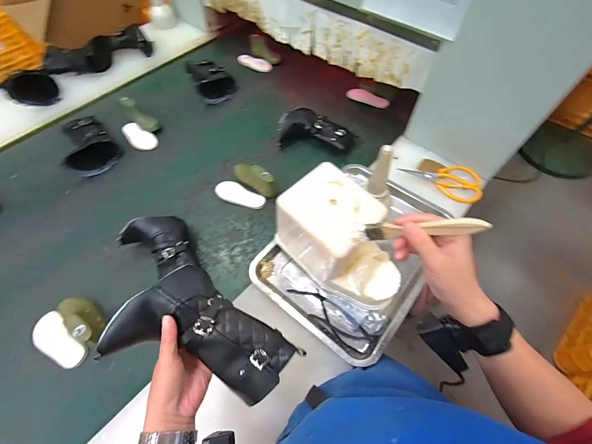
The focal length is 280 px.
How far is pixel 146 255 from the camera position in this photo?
65.2 cm

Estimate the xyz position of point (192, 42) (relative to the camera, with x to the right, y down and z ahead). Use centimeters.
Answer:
(-40.4, -69.8, 110.9)

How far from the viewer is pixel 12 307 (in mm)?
609

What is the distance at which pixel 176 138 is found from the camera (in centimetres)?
85.4

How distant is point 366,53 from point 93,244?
2.720 ft

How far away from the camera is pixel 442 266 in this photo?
0.300m

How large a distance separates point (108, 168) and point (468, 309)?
90.8 centimetres

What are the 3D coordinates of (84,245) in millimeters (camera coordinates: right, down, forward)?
(-512, 58, 691)

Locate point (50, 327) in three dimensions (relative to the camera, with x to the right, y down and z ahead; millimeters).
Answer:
(-492, 212, 570)

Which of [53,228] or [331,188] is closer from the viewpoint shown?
[331,188]

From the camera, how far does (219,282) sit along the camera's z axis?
0.630 metres

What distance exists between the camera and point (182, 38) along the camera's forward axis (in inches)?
43.22

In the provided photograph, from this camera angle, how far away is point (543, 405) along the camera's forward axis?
0.286 m

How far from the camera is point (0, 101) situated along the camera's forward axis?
0.818 metres

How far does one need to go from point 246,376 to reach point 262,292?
218 mm

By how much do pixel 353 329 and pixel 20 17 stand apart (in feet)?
4.927

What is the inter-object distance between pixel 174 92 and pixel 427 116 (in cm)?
79.0

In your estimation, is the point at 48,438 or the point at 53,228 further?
the point at 53,228

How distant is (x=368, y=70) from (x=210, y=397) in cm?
80.8

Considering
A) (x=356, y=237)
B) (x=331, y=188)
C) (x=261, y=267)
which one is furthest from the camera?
(x=261, y=267)

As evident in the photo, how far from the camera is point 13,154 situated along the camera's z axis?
0.835 metres

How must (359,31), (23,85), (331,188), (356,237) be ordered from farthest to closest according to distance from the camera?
(23,85) > (359,31) > (331,188) > (356,237)

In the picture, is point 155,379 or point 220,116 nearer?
point 155,379
